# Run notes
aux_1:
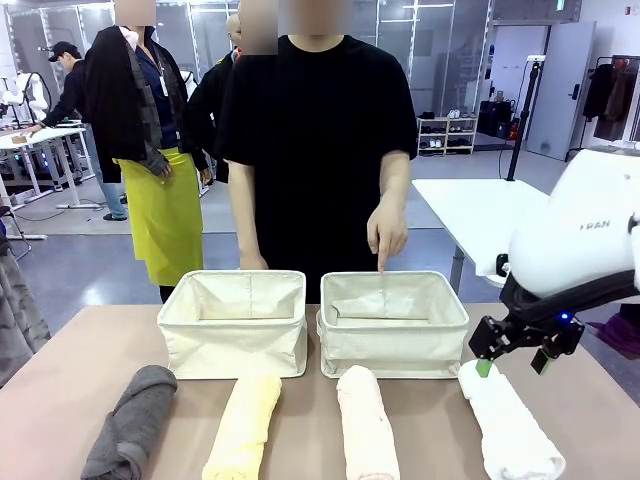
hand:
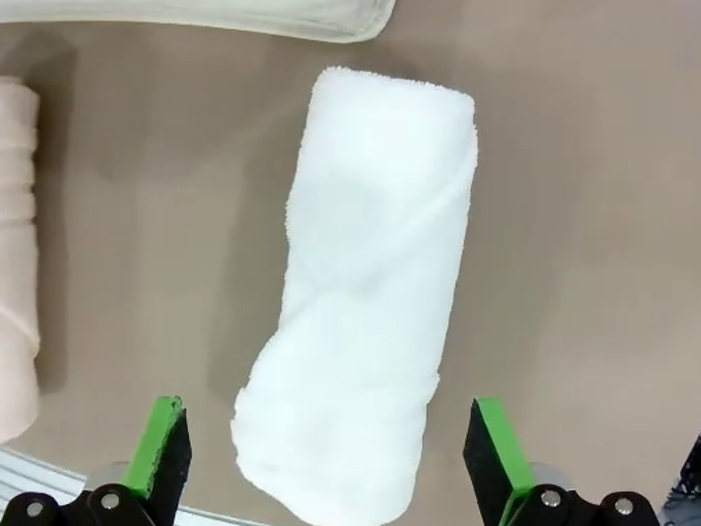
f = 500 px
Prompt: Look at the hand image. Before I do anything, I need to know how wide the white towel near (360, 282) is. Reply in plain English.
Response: 7.4 centimeters, roughly.

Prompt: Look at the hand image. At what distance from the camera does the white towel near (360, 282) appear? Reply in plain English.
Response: Roughly 19.7 centimeters.

